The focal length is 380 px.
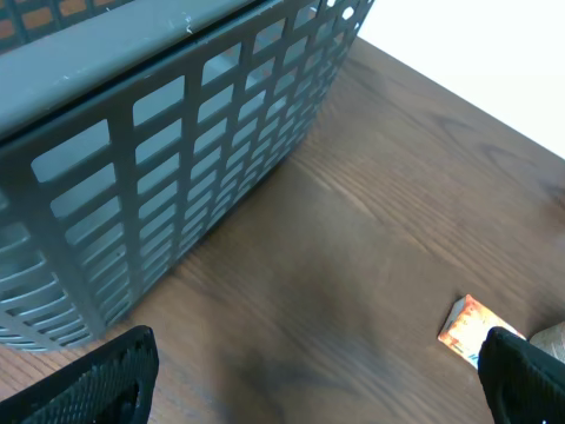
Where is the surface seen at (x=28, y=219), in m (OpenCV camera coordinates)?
(-0.082, 0.003, 0.131)

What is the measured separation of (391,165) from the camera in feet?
1.60

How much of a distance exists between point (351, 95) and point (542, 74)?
28.4 centimetres

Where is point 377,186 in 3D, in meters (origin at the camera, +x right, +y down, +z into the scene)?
(0.117, -0.031, 0.461)

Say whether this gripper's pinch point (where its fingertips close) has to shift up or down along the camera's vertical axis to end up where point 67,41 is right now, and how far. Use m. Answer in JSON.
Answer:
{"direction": "up", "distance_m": 0.072}

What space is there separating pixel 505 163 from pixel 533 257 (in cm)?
16.0

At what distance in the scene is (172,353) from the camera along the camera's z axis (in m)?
0.32

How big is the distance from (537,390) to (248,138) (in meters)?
0.23

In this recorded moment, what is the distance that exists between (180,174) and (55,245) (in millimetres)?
73

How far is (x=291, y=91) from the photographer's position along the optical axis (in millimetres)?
273

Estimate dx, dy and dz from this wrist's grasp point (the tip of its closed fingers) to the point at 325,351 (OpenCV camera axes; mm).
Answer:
(31, 91, 245)

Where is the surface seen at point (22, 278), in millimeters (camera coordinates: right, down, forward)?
(-104, 27, 162)

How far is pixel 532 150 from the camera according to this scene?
57.7 centimetres

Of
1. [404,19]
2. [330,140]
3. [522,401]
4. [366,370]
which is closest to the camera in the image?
[522,401]

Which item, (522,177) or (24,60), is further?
(522,177)

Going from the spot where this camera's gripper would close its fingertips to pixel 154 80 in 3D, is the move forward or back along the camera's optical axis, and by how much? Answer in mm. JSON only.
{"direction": "forward", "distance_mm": 26}

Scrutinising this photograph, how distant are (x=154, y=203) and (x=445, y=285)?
323mm

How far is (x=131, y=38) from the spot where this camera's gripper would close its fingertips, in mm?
88

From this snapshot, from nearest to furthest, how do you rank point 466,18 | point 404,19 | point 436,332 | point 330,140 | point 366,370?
point 366,370
point 436,332
point 330,140
point 466,18
point 404,19

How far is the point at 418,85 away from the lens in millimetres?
601

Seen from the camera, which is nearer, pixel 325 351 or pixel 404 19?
pixel 325 351

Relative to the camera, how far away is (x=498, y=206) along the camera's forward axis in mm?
491

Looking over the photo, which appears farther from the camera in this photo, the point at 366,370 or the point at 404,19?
the point at 404,19

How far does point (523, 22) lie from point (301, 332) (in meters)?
0.51

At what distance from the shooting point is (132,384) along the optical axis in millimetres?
88

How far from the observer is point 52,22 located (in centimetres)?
34.7

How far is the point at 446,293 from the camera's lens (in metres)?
0.40
